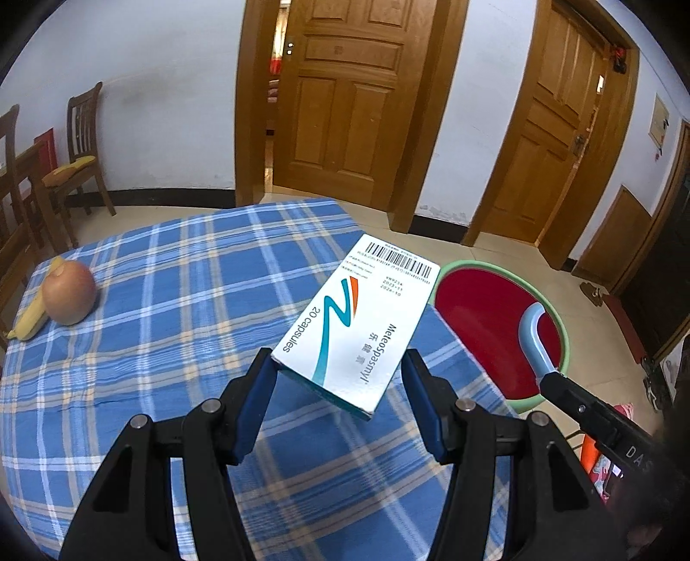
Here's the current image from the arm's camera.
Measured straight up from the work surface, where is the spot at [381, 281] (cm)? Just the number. 11.5
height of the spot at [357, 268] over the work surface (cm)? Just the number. 11.4
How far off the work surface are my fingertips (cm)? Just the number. 8.5
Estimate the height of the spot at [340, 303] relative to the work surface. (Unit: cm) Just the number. 11.0
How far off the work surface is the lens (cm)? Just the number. 20.0
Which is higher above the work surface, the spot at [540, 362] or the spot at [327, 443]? spot at [540, 362]
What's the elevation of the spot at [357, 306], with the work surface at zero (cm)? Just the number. 11.1
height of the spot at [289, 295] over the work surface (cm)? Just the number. 0.0
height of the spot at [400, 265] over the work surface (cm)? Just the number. 11.8
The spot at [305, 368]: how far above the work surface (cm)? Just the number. 10.3
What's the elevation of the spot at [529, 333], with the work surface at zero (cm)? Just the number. 9.2
